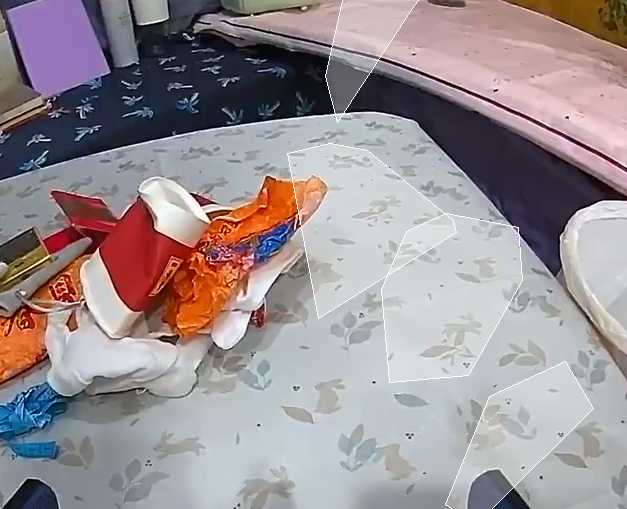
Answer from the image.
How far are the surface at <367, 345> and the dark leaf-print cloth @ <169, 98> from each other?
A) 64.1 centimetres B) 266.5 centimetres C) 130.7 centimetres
A

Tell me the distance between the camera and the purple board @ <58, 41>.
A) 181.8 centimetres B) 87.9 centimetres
B

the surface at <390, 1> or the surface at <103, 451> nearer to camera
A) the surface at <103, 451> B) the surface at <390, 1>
A

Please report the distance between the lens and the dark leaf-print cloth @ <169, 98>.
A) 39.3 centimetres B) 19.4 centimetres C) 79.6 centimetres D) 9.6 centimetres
C

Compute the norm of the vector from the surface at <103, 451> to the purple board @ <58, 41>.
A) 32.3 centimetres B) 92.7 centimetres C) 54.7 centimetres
B

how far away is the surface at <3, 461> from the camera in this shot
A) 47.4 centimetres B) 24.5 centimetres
B

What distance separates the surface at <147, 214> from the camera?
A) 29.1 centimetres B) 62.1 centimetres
A

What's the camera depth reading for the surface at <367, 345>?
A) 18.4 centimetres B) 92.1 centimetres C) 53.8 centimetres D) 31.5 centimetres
D

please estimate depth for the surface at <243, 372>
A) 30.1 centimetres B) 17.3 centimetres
A

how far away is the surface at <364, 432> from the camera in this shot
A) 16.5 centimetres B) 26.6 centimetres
B

